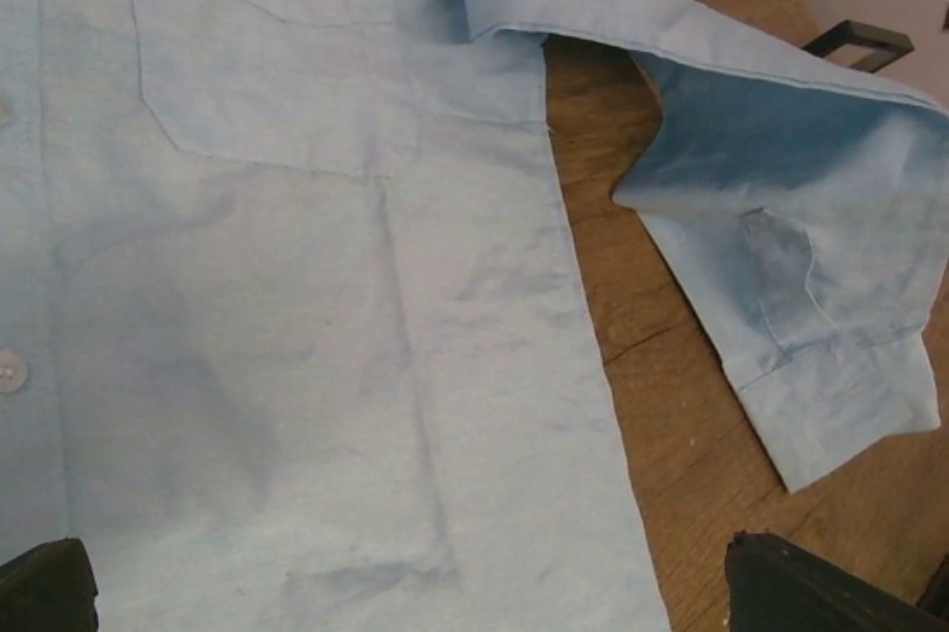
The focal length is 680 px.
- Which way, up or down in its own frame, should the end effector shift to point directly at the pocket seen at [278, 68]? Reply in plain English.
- To aim directly at the pocket seen at [278, 68], the end effector must shift, in its own frame, up.
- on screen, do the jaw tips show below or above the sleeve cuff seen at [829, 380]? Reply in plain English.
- In the camera image, the jaw tips are below the sleeve cuff seen at [829, 380].
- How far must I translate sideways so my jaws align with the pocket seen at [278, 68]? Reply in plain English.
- Something like 2.0 inches to the left.
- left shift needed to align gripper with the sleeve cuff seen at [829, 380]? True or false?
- False
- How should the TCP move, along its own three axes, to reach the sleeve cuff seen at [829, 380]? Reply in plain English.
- You'd move 9.3 inches to the right, 4.3 inches down and 10.1 inches forward.
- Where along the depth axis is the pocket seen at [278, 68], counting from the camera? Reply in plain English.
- About 10.6 inches.
